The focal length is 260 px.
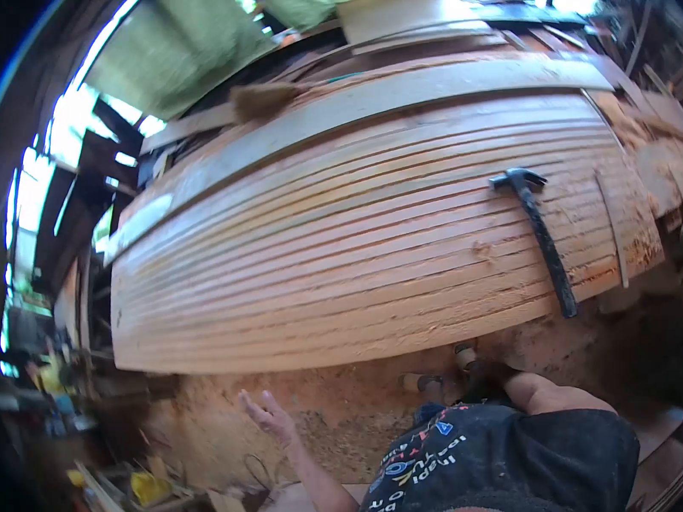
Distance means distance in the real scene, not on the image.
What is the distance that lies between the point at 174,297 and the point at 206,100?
104.7cm

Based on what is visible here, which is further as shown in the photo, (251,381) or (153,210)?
(251,381)

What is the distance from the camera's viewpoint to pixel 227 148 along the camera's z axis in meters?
0.768

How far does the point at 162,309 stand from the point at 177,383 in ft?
4.416

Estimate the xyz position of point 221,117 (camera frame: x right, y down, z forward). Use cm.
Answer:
(-55.8, -62.4, 97.8)

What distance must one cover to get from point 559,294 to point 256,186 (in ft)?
2.508

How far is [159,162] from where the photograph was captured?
113.6 centimetres

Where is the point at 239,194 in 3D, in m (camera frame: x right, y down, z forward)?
(-0.294, -0.176, 0.697)

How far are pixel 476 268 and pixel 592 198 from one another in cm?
36.4

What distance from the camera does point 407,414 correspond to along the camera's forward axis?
3.660 ft

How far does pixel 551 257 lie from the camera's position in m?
0.386

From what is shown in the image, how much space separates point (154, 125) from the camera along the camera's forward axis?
1.391 m

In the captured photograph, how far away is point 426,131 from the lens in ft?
1.825

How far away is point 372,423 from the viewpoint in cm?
114.4

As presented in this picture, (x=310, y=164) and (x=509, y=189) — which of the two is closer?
(x=509, y=189)

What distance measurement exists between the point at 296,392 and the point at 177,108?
1824mm

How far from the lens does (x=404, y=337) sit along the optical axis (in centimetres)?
47.1

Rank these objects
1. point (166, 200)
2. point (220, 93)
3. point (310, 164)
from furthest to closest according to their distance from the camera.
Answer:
point (220, 93) > point (166, 200) > point (310, 164)

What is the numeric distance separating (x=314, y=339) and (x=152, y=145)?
1.660 metres

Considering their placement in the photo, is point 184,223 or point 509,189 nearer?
point 509,189

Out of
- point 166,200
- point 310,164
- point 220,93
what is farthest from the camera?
point 220,93

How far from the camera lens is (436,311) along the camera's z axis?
463mm

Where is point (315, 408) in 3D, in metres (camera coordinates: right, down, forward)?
(-0.166, 0.841, 1.276)
